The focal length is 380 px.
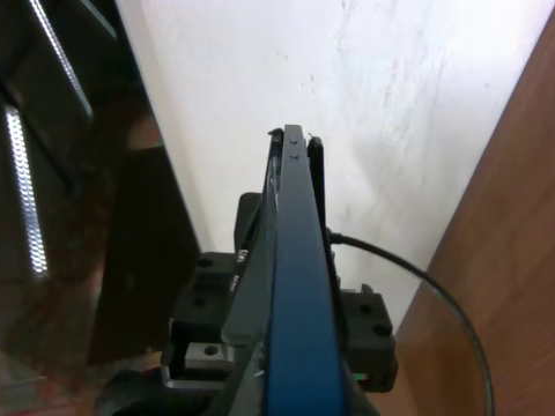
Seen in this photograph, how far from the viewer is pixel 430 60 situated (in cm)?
35.7

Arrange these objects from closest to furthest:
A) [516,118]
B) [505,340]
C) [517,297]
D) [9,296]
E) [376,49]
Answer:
[376,49]
[516,118]
[517,297]
[505,340]
[9,296]

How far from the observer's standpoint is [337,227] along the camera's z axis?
1.776ft

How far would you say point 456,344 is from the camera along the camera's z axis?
23.47 inches

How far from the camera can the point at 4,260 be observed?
72.2 cm

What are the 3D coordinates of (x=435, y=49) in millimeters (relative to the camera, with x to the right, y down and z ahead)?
(152, -153, 348)

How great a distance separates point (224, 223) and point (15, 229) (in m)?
0.453

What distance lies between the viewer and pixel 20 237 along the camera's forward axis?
718mm

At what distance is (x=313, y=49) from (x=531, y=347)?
41.1 cm

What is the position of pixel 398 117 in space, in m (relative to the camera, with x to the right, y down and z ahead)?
(0.134, -0.100, 0.405)

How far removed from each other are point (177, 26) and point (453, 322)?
0.578 metres

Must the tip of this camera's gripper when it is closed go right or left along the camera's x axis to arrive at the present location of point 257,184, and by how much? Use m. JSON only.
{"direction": "left", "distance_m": 0.030}

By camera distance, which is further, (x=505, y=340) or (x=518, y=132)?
(x=505, y=340)

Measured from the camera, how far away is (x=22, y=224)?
70.9 cm

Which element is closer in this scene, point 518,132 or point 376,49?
point 376,49

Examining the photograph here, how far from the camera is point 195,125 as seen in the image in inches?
14.97

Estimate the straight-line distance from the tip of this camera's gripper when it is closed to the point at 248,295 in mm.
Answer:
53

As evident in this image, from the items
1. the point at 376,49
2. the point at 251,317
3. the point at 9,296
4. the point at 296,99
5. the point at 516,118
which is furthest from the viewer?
the point at 9,296

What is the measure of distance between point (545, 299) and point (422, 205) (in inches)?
7.68

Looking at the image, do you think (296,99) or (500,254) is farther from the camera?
(500,254)

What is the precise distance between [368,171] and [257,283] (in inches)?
13.72

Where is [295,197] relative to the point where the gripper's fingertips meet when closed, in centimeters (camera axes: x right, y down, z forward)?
(-0.1, -3.8, 2.1)

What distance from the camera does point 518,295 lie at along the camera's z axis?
42.7 centimetres

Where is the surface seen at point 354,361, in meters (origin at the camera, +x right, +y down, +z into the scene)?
(0.033, 0.065, 0.157)

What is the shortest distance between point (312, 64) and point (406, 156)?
0.589ft

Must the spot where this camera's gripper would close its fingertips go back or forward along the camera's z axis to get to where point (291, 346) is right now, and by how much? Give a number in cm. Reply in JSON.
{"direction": "back", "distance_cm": 2.6}

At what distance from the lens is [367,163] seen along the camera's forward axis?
452 millimetres
